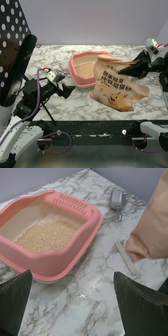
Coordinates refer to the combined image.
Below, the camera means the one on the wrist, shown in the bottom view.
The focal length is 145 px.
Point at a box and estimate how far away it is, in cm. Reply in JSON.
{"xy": [70, 253], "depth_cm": 38.6}
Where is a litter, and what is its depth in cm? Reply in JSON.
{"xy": [46, 234], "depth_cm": 54.9}
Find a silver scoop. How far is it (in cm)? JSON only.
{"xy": [117, 200], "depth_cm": 69.3}
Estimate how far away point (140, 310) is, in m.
0.087
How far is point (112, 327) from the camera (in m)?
0.409
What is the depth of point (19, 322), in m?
0.119
